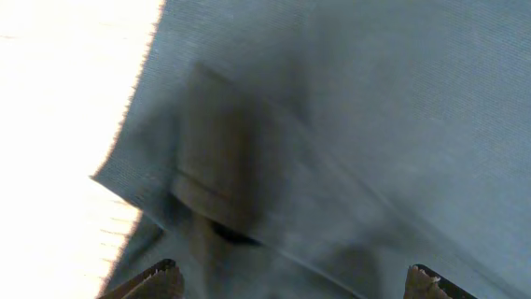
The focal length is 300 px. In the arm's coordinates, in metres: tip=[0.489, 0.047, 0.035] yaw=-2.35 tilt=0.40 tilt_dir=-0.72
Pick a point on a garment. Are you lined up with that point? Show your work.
Garment: at (362, 131)
Spot straight below the gripper: (294, 240)
Gap right in the image ≈ 0.029 m
Gap up in the image ≈ 0.049 m
Image right, in the arm's axes = (cos(yaw), sin(yaw)) = (cos(-2.35), sin(-2.35)) = (-0.703, -0.711)
Image up, in the arm's axes = (-sin(yaw), cos(yaw)) = (0.711, -0.703)
Move = gap right × image right + gap up × image up = 0.029 × (-0.703, -0.711) + 0.049 × (0.711, -0.703) = (0.014, -0.055) m
Goal = tip + move = (0.489, 0.047) + (0.014, -0.055) = (0.503, -0.008) m
Length of the move = √(0.014² + (-0.055)²) = 0.057 m
Lined up (within 0.02 m)? 0.057 ≥ 0.02, so no
